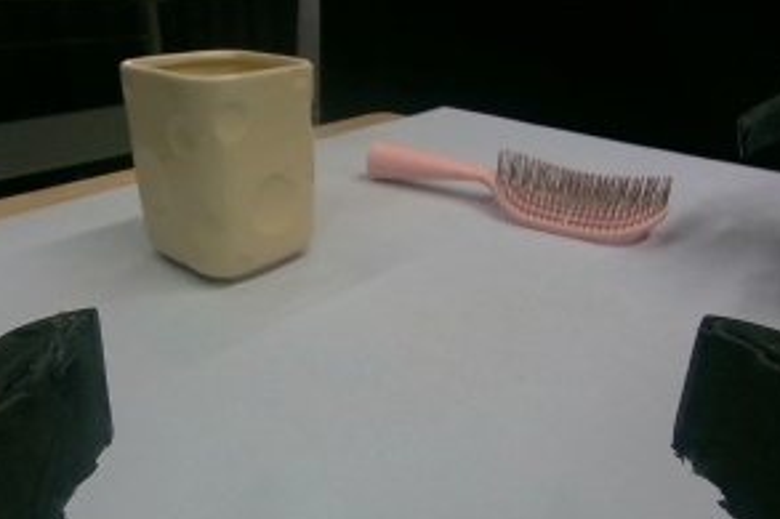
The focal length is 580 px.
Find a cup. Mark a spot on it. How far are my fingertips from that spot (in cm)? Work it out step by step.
Where the fingertips would meet: pixel (390, 345), depth: about 11.2 cm
Cup: pixel (219, 102), depth: about 26.9 cm
Forward = object depth - fingertip depth = 26.9 - 11.2 = 15.7 cm
Right of the fingertips: about -6.5 cm
Down from the fingertips: about -10.4 cm
Distance = sqrt(forward^2 + right^2 + down^2) = sqrt(15.7^2 + (-6.5)^2 + (-10.4)^2) = 19.9 cm
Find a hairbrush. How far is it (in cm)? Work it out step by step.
Location: (586, 206)
Edges: (369, 166), (663, 214)
Size in the image = sqrt((663 - 369)^2 + (214 - 166)^2) = 298 px
True size: about 21.9 cm
Depth = focal length * true size / size in the image = 580 * 21.9 / 298 = 42.6 cm
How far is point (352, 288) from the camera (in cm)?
32.2
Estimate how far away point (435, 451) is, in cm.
21.6
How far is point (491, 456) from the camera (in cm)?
21.5
